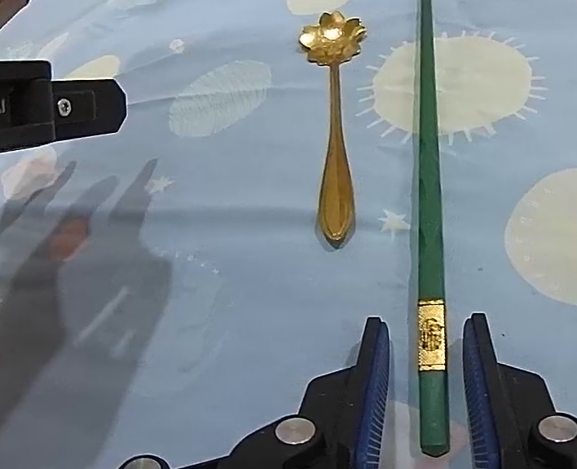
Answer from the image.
Question: Next: the surface at column 287, row 173 or the surface at column 416, row 216, which is closer to the camera? Tell me briefly.
Answer: Should be the surface at column 416, row 216.

Question: does the camera sit more than 300 mm from the surface at column 65, row 453
Yes or no?
Answer: no

Question: Figure out whether the surface at column 575, row 347 or the surface at column 530, row 168 is nearer the camera. Tell me briefly.
Answer: Should be the surface at column 575, row 347.

Question: Depth estimate for the surface at column 451, row 264, please. Tell me briefly.
Answer: 138 mm, roughly.

